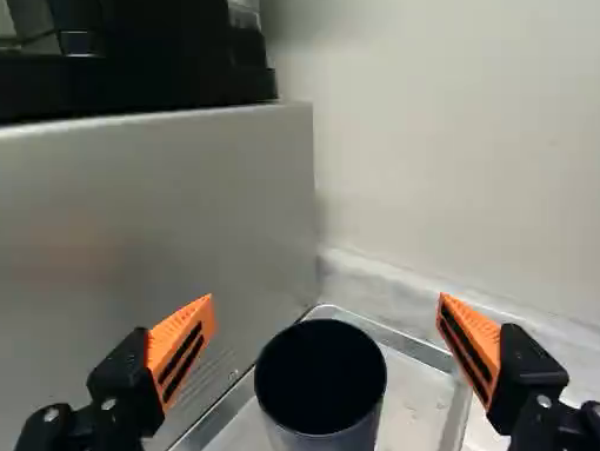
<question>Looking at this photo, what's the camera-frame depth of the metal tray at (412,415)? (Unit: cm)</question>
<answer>30.3 cm or so.</answer>
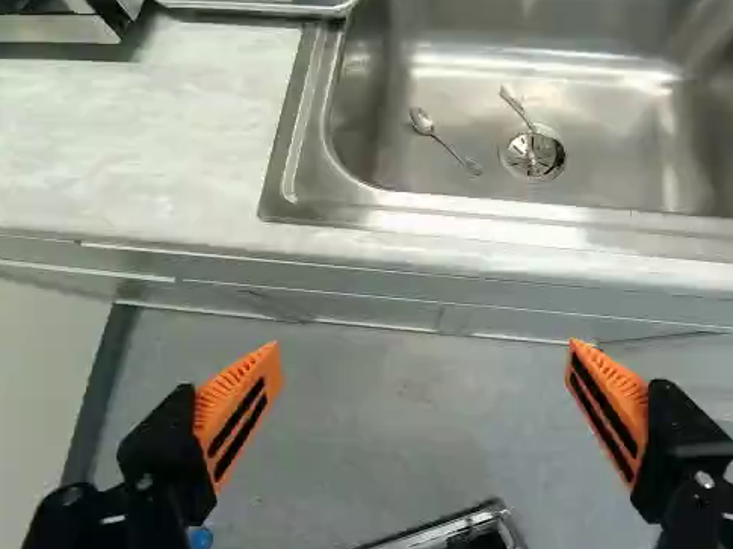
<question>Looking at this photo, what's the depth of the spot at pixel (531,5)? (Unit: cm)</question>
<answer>47.5 cm or so.</answer>
